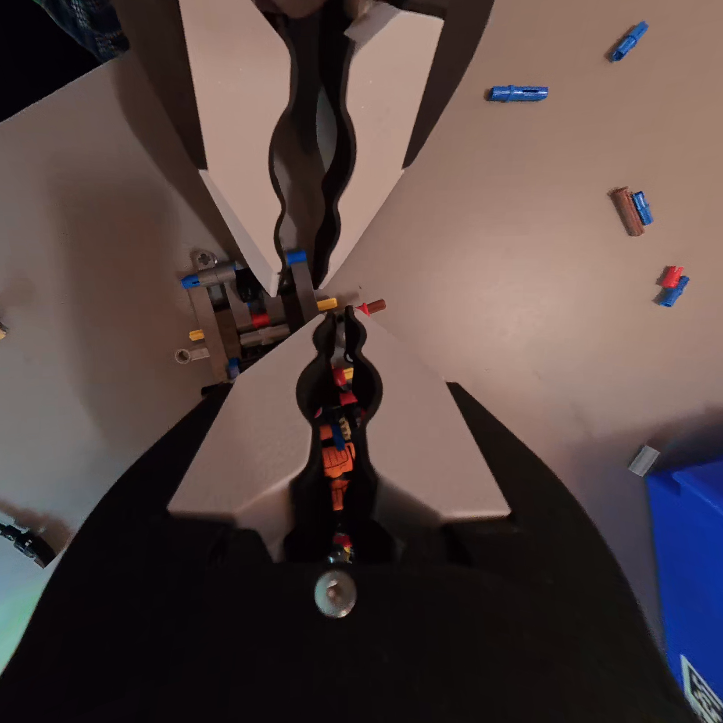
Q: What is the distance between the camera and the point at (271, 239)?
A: About 125 millimeters.
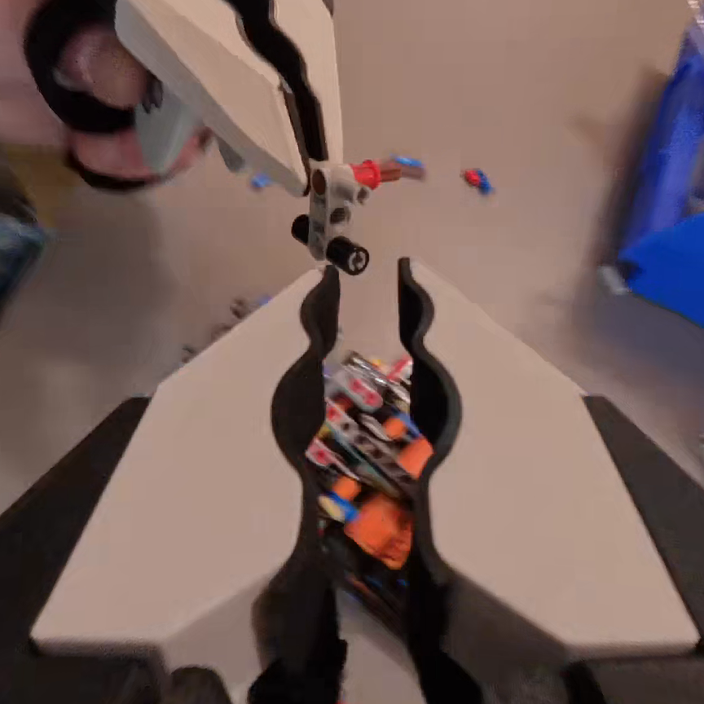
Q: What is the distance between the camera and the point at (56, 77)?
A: About 189 millimeters.
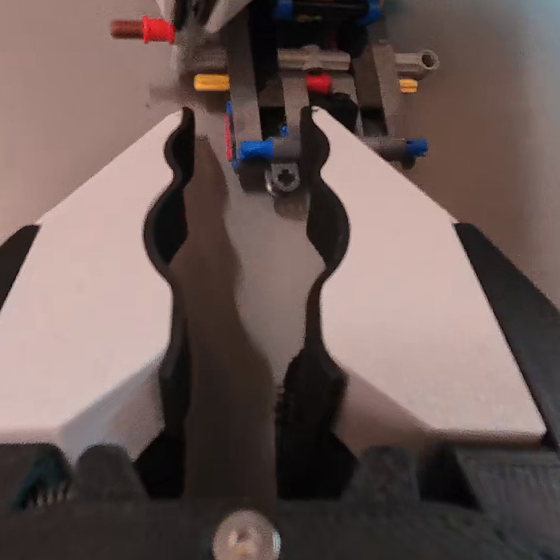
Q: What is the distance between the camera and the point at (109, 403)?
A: About 69 millimeters.
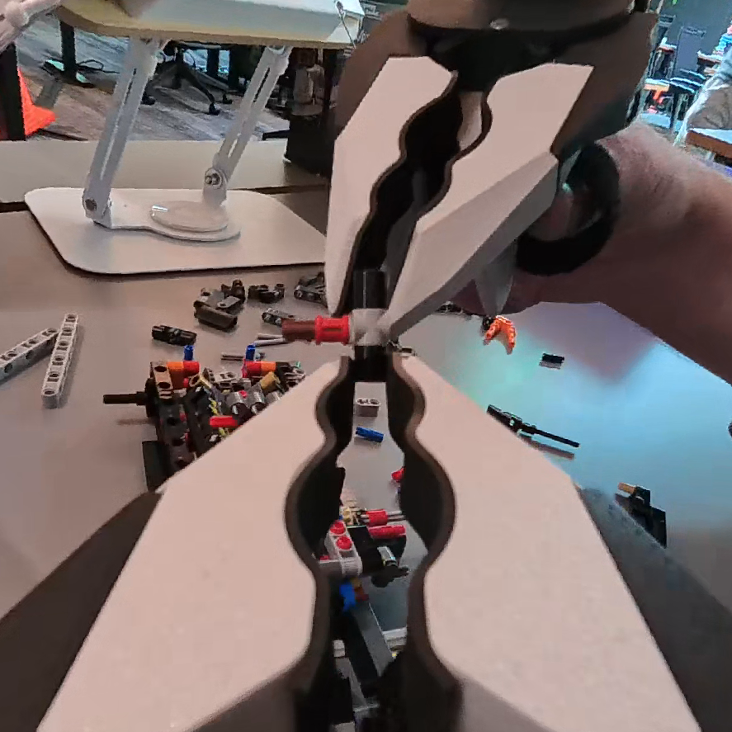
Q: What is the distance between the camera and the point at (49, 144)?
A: About 690 millimeters.
